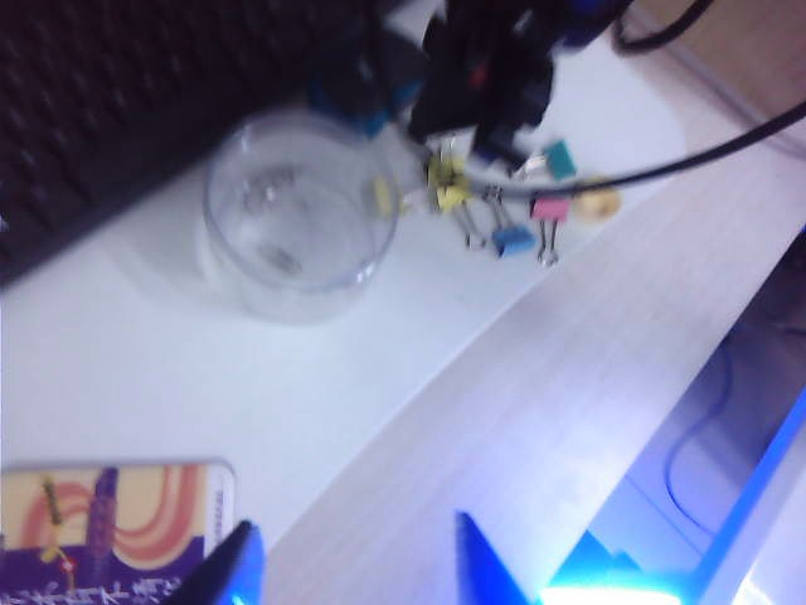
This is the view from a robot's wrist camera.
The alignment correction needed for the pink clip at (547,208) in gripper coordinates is 10.0 cm to the right and 5.7 cm down.
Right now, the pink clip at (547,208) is 34.2 cm from the gripper tips.
